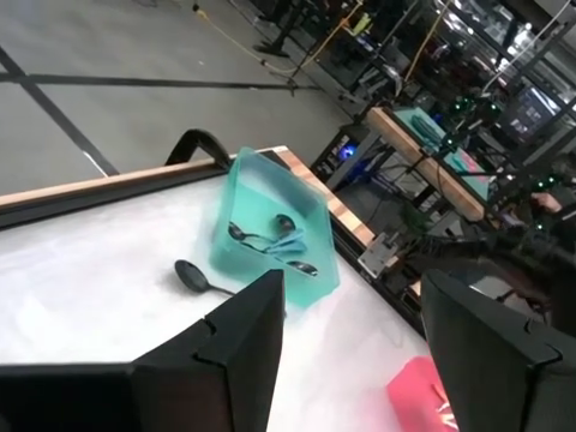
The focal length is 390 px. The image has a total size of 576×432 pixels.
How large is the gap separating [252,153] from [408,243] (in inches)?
13.07

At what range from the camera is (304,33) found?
4540 millimetres

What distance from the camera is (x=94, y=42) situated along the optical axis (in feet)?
7.968

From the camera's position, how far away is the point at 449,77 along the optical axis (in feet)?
13.419

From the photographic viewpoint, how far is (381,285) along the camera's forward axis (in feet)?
2.424

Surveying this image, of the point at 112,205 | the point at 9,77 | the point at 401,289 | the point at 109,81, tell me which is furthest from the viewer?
the point at 109,81

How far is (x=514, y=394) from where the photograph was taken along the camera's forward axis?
6.1cm

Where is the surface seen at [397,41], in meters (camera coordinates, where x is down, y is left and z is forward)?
(-1.840, -1.161, 4.017)

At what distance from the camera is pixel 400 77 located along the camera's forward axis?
3768mm

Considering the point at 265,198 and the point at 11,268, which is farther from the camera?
the point at 265,198

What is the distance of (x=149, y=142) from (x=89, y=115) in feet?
0.942

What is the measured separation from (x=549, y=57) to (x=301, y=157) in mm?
3100

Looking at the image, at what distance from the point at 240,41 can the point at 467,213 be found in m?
3.171

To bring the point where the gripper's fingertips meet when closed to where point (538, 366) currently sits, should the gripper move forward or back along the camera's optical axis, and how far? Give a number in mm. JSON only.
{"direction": "back", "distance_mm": 53}

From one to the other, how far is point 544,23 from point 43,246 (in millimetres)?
4883

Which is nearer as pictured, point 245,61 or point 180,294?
point 180,294

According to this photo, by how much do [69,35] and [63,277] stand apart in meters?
2.438

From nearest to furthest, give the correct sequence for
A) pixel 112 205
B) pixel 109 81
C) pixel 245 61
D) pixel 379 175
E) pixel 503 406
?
pixel 503 406
pixel 112 205
pixel 109 81
pixel 379 175
pixel 245 61

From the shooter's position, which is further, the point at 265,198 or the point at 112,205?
the point at 265,198

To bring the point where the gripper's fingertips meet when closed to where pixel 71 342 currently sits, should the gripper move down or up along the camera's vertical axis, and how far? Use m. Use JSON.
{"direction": "down", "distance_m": 0.097}

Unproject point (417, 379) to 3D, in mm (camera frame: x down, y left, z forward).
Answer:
(227, -179, 523)

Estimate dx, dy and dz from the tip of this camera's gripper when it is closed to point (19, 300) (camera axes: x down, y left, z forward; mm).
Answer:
(57, 262, 262)

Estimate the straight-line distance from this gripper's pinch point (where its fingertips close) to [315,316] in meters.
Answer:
0.502

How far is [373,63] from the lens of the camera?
3.807 metres

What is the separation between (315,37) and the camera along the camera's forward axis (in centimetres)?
444.4

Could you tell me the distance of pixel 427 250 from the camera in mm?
658

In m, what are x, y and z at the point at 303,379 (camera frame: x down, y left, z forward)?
(0.209, -0.020, 0.492)
